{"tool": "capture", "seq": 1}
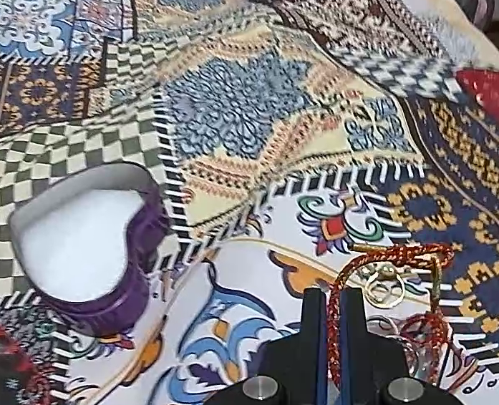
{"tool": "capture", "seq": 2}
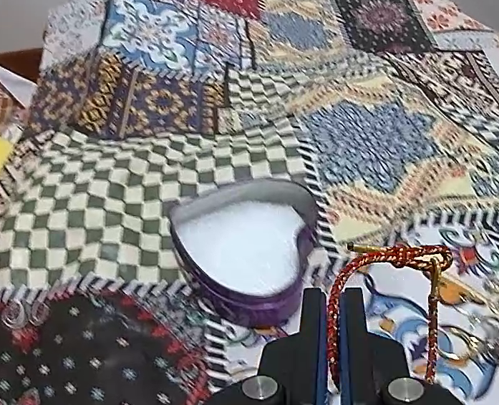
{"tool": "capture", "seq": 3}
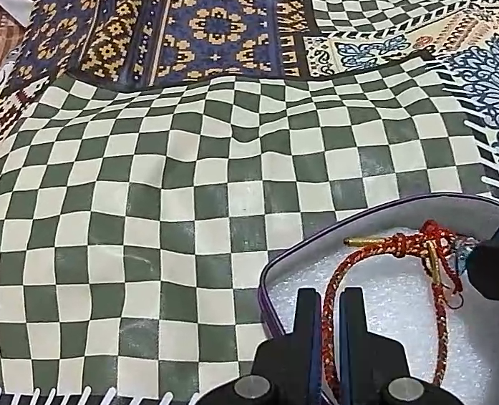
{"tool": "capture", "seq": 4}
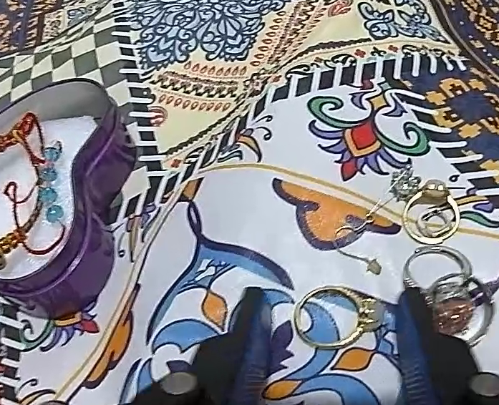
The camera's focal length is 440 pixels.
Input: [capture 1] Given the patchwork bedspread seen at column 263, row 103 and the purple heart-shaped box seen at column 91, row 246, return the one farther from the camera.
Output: the patchwork bedspread
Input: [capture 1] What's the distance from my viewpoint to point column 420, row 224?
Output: 223 mm
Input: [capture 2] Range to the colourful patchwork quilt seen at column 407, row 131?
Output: 376 mm
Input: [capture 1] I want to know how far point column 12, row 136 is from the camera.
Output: 354 mm
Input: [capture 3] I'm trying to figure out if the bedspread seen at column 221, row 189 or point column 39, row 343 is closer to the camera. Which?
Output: point column 39, row 343
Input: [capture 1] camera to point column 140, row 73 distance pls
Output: 444 mm
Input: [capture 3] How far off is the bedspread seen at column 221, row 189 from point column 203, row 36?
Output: 161 mm
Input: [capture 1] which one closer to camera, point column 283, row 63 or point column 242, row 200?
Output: point column 242, row 200
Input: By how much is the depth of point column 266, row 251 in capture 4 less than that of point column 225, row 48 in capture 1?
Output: 272 mm
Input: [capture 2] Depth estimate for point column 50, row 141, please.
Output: 393 mm
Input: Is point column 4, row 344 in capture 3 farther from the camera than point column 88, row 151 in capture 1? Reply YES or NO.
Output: NO
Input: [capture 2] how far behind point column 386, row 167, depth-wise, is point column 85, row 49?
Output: 161 mm
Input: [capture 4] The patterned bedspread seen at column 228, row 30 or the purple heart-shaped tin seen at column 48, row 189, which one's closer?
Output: the purple heart-shaped tin
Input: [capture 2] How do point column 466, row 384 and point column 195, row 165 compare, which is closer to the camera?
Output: point column 466, row 384
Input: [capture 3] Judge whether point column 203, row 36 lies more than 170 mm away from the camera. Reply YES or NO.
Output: YES
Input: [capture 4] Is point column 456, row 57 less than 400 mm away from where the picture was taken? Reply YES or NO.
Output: YES
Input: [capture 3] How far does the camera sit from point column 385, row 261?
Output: 141 mm
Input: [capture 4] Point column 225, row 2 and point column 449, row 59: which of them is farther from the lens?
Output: point column 225, row 2
